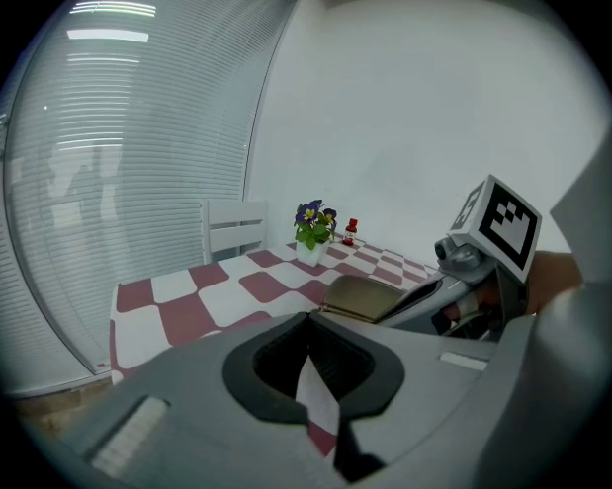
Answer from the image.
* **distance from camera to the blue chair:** no blue chair in view
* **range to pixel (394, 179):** 0.549 metres
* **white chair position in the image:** (233, 236)
